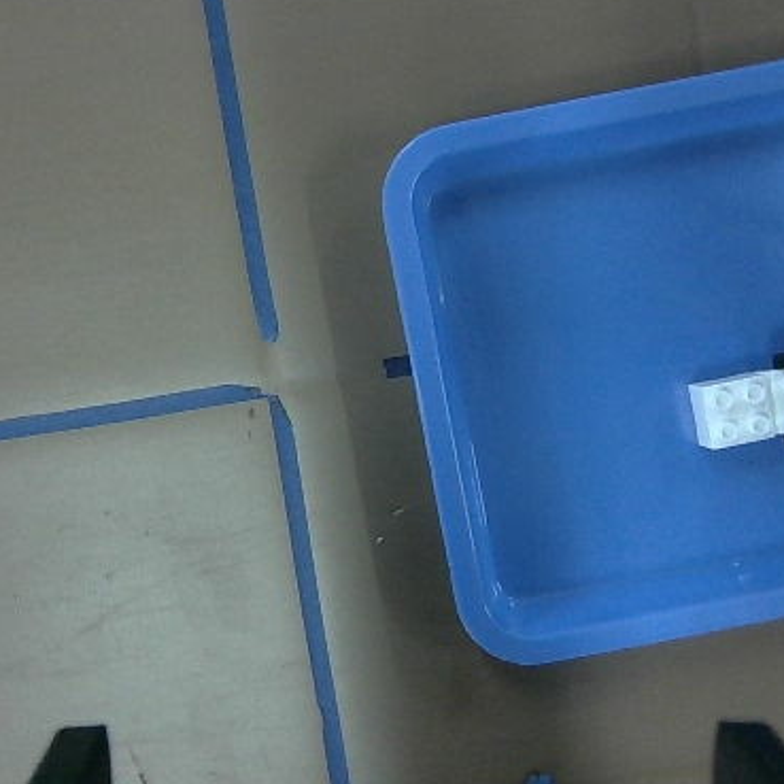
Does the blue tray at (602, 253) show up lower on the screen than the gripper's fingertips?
No.
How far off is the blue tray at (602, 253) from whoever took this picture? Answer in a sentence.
Measured from the camera, the blue tray at (602, 253) is 50.5 cm away.
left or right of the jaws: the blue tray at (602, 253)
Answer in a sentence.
To line up with the blue tray at (602, 253), the gripper must shift right.
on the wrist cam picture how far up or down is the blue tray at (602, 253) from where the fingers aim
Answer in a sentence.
In the wrist view, the vertical jog that puts the tool tip in line with the blue tray at (602, 253) is 8.2 cm up.
